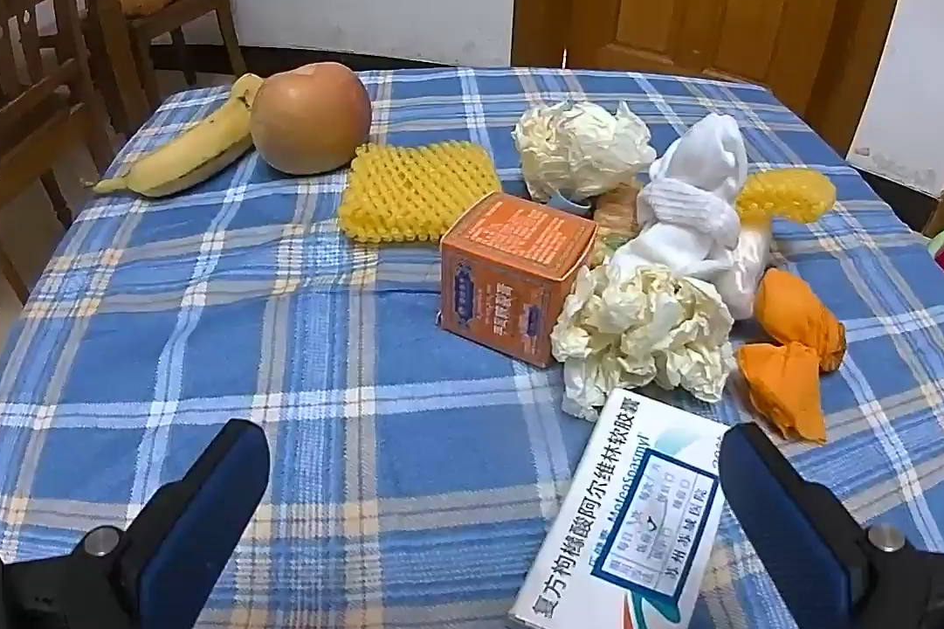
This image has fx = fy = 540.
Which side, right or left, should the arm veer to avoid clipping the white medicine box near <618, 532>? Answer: left
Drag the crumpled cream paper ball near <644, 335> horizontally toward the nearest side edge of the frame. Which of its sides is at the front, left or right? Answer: right
